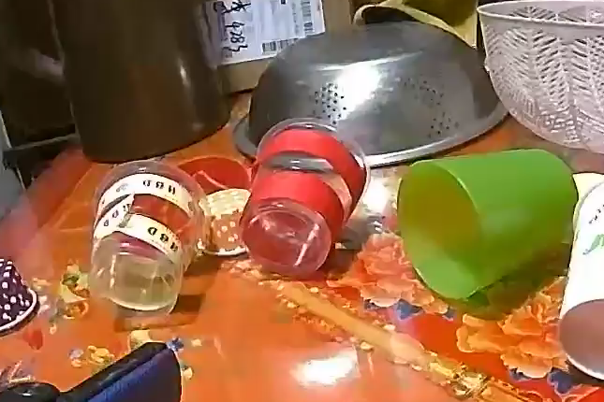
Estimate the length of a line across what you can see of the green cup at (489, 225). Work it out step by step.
Physical span: about 6.5 cm
Opposite edges: (481, 154), (496, 282)
Span in pixels = sqrt((496 - 481)^2 + (282 - 154)^2) = 129 px
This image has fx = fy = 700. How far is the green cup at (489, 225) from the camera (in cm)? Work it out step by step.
Depth = focal length * physical span / span in pixels = 700 * 6.5 / 129 = 35.3 cm
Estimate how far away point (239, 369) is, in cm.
33.7
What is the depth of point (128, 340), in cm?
36.7
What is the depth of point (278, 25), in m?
0.739
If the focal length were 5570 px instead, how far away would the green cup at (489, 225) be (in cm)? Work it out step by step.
Depth = focal length * physical span / span in pixels = 5570 * 6.5 / 129 = 280.7 cm
